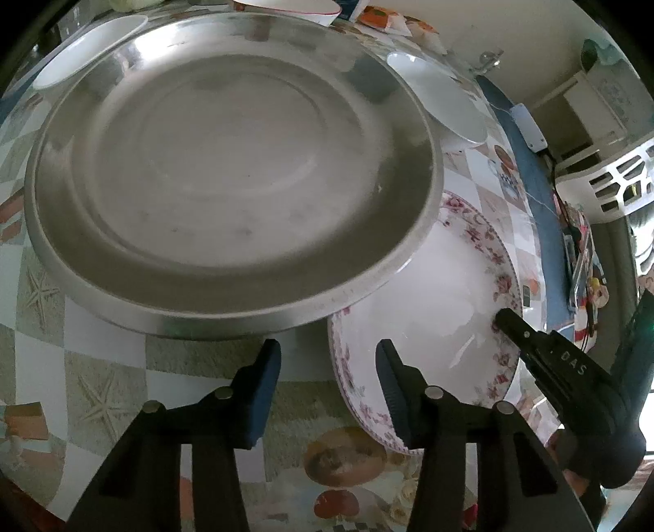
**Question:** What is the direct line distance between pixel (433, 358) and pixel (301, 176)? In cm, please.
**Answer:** 14.7

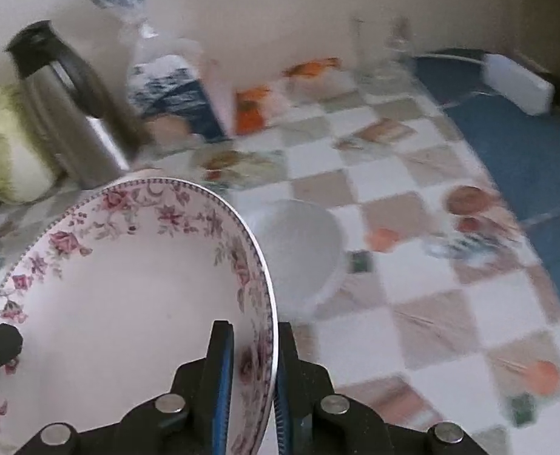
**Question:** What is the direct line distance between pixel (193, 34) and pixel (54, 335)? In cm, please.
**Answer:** 50.2

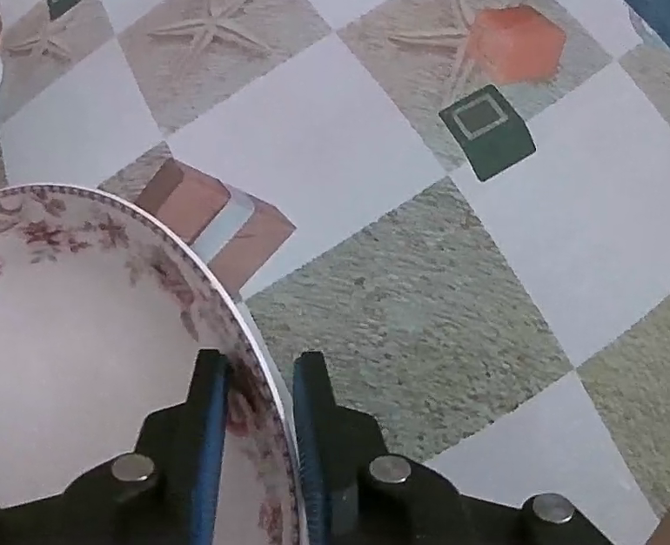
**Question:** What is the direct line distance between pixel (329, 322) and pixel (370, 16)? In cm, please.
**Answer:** 9.9

